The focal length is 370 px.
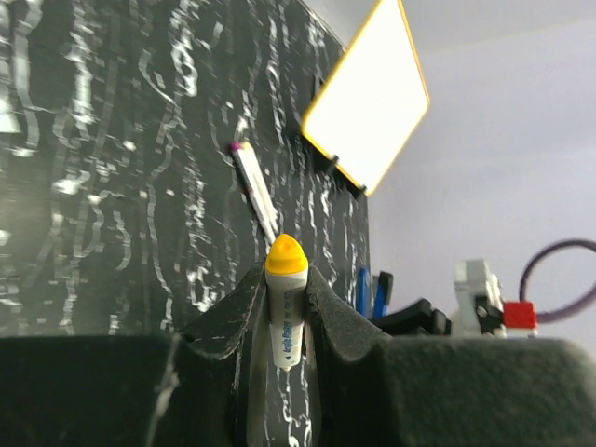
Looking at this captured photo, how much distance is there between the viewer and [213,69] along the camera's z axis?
34.8cm

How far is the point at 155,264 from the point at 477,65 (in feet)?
2.447

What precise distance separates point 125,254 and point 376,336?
0.729 feet

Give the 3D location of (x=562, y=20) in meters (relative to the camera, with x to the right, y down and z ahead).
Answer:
(0.489, -0.370, 0.652)

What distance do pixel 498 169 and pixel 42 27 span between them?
74.4 cm

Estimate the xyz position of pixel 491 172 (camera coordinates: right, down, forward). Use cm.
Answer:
(39.5, -10.5, 71.6)

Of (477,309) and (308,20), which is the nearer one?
(477,309)

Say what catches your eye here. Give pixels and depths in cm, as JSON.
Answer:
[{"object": "yellow-tipped white pen", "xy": [286, 322], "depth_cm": 12.8}]

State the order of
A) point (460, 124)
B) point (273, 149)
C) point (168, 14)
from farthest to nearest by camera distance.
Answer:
point (460, 124)
point (273, 149)
point (168, 14)

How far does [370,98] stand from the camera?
0.522 meters

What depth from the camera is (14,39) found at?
0.198 metres

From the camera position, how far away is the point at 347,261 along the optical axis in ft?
2.187

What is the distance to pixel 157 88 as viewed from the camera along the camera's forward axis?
11.24 inches

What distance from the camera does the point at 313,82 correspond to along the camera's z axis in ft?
1.832

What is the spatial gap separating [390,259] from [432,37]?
0.459m

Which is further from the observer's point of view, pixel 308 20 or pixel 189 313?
pixel 308 20

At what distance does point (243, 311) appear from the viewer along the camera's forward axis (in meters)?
0.093

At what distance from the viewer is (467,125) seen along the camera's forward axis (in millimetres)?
735
